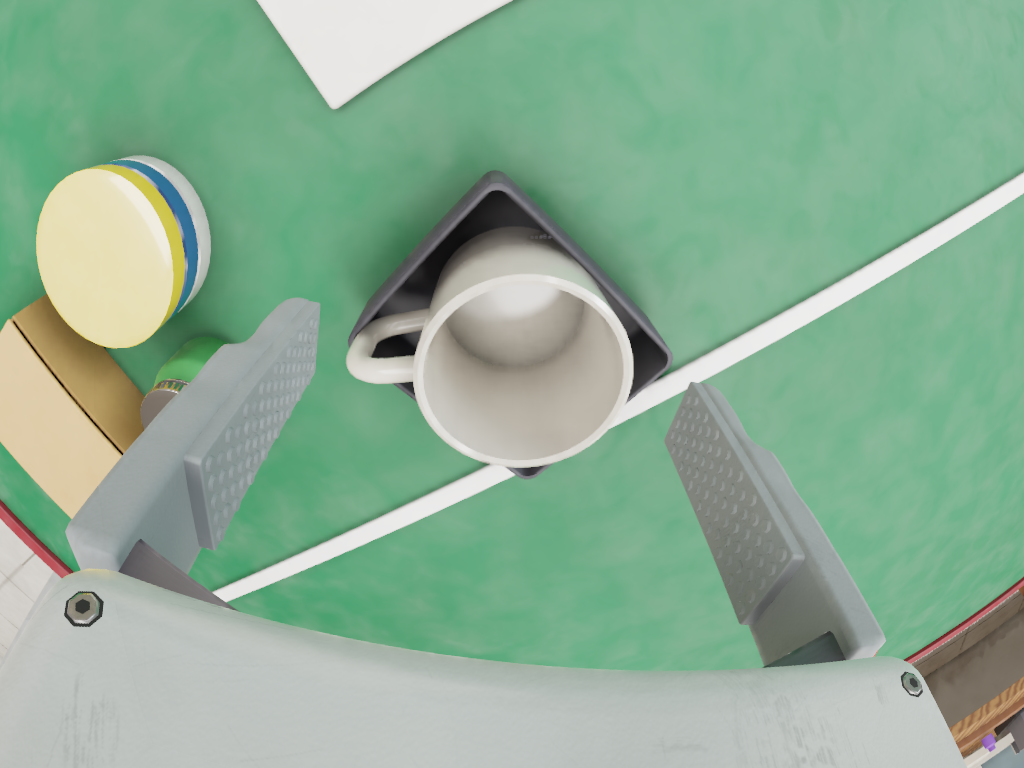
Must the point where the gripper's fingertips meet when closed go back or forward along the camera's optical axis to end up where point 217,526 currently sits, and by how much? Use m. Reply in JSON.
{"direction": "back", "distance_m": 0.063}

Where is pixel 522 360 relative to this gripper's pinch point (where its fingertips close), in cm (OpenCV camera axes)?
(0.8, -1.2, 15.9)

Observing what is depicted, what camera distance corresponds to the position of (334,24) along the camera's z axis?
0.210 m

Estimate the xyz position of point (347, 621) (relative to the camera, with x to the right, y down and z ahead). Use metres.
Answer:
(-0.153, 0.220, 0.444)

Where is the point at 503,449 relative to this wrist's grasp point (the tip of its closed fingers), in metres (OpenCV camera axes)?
(-0.002, 0.032, 0.095)

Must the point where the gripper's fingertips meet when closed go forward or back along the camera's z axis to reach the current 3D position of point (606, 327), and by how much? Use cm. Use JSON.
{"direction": "forward", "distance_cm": 9.1}

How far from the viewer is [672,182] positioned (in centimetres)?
26.6

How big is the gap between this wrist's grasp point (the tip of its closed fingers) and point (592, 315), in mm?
136

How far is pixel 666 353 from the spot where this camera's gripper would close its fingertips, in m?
0.142

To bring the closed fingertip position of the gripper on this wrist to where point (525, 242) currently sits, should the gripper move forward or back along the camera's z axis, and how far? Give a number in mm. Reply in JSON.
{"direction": "forward", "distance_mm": 90}

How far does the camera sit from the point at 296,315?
12.4 centimetres

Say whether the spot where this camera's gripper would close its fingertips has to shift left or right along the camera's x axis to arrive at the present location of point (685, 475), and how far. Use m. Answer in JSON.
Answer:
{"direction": "right", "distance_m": 0.050}

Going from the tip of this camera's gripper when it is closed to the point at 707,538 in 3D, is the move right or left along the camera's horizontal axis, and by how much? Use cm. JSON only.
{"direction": "right", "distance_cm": 5.0}

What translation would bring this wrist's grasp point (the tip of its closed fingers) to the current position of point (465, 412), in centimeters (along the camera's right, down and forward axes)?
(-2.0, 1.5, 10.5)

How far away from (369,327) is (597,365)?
113 millimetres

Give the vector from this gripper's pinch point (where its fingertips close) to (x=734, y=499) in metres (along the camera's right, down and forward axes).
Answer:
(0.053, 0.028, -0.033)

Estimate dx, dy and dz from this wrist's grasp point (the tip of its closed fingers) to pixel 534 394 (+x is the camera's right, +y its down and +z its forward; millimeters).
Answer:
(14, 7, 134)

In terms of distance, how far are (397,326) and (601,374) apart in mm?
105

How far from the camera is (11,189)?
0.229 m

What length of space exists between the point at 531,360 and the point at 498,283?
117 millimetres
